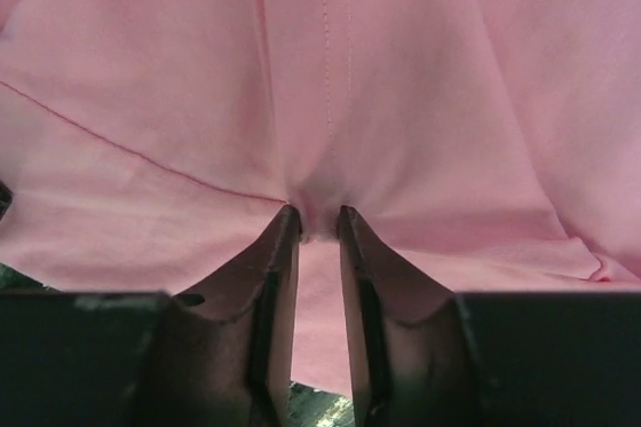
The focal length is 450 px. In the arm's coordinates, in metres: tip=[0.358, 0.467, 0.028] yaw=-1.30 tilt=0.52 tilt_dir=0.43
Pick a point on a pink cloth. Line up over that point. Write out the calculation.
Pink cloth: pixel (444, 55)
Spot straight below the gripper: (318, 213)
Error right in the picture ≈ 0.037 m
Error up in the picture ≈ 0.052 m
Picture right, in the arm's axes = (cos(yaw), sin(yaw)) = (cos(-1.30), sin(-1.30)) = (0.267, -0.964)
Picture up, in the arm's axes = (-sin(yaw), cos(yaw)) = (0.964, 0.267)
Move = error right × picture right + error up × picture up = 0.037 × (0.267, -0.964) + 0.052 × (0.964, 0.267) = (0.060, -0.022) m
Goal = tip + move = (0.358, 0.467) + (0.060, -0.022) = (0.418, 0.445) m
Distance to move = √(0.060² + (-0.022)²) = 0.064 m
Already lined up (within 0.02 m)? 0.064 ≥ 0.02, so no
